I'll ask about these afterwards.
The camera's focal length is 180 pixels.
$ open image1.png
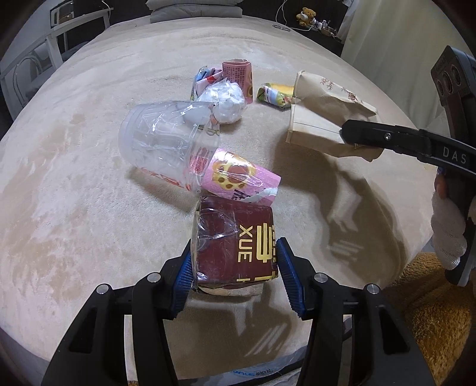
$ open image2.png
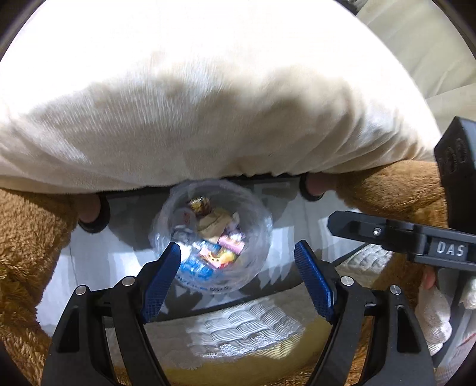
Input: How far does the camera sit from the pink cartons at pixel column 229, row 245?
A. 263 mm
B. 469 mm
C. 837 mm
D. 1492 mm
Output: B
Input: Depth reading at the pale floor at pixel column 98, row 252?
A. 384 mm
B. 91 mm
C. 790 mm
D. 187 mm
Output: A
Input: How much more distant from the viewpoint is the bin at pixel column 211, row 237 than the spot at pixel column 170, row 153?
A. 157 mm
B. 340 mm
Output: B
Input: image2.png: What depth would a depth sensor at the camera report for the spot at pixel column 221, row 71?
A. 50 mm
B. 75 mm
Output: B
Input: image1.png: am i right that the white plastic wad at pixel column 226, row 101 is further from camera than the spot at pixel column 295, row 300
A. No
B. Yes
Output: B
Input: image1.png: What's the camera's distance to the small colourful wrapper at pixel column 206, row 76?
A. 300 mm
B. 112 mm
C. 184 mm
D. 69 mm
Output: C
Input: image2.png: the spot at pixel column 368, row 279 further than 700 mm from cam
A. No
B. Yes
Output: A
